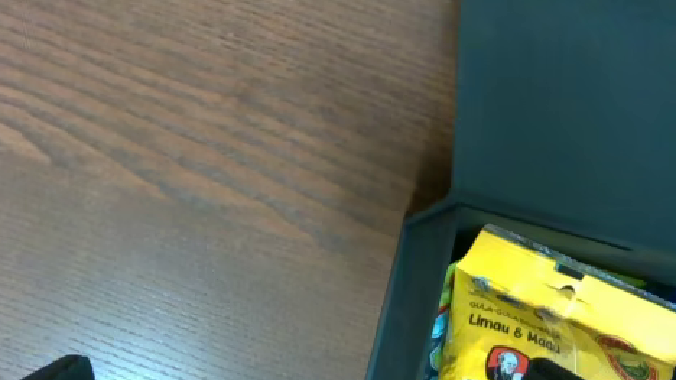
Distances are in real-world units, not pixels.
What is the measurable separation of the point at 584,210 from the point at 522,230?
2.7 cm

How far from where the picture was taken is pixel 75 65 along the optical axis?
270 mm

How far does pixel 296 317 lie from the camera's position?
0.258 m

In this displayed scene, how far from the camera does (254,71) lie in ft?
0.916

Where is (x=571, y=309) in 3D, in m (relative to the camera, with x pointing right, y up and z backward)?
(0.108, -0.056, -0.222)

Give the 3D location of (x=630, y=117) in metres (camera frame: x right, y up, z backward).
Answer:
(0.150, 0.037, -0.254)

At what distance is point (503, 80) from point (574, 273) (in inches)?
4.00

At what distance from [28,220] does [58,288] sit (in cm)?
4.3

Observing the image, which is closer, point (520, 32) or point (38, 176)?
point (38, 176)

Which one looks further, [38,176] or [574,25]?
[574,25]

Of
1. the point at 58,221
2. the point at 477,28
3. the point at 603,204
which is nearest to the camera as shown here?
the point at 603,204

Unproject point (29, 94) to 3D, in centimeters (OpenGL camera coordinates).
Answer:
(-18.1, 5.6, -26.4)

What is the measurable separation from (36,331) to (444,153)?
0.252 metres

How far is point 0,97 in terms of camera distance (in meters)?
0.262

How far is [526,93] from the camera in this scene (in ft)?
0.810

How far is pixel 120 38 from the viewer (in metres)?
0.275

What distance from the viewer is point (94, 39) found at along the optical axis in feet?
0.897

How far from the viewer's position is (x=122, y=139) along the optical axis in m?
0.265

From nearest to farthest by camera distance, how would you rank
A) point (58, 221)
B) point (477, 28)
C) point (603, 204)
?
point (603, 204) → point (58, 221) → point (477, 28)

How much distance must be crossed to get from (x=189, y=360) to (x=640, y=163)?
24.9 centimetres

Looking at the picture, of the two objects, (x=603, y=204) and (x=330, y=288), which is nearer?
(x=603, y=204)

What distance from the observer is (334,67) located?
284 mm

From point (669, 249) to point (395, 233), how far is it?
126 millimetres
